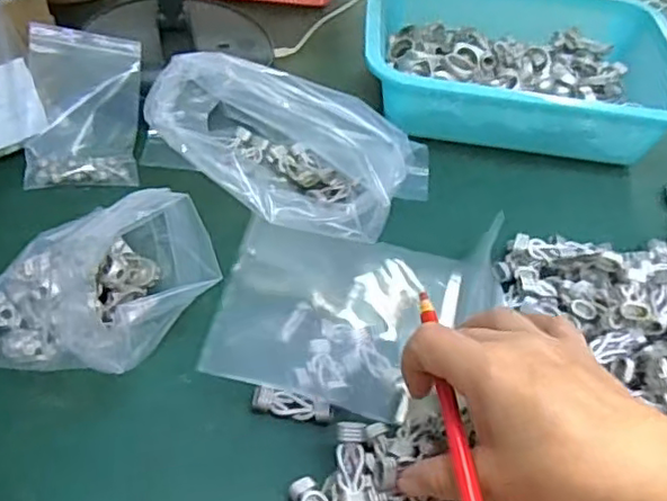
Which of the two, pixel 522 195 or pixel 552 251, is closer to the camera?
pixel 552 251

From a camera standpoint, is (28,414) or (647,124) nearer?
(28,414)

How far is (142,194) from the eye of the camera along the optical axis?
0.35 meters

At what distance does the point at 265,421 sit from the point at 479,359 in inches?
5.53

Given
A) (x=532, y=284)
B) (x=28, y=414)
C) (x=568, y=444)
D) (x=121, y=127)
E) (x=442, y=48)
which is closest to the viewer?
(x=568, y=444)

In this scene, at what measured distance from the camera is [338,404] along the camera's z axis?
0.37 metres

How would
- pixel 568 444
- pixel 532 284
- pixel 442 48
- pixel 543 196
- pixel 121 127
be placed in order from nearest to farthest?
pixel 568 444
pixel 532 284
pixel 121 127
pixel 543 196
pixel 442 48

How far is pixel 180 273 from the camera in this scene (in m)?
0.39

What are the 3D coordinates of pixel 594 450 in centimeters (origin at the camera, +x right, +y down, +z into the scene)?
(10.1, 7.8, 26.1)

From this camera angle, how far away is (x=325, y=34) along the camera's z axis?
679 millimetres

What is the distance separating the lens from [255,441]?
0.37 metres

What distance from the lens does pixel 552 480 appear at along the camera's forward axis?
26.6 cm

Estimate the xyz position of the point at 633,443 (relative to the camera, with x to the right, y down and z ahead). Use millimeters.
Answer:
(116, 75, 260)

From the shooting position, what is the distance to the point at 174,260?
0.39m

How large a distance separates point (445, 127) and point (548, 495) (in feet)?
1.14

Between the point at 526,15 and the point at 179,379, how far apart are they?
18.85 inches

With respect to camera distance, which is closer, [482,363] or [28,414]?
[482,363]

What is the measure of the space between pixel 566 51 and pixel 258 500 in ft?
1.64

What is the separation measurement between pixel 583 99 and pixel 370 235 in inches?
8.98

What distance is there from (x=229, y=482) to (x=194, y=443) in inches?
1.17

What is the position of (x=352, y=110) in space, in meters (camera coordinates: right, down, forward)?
(0.012, -0.093, 0.448)

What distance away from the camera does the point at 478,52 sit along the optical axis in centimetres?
60.4

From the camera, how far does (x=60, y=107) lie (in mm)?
518
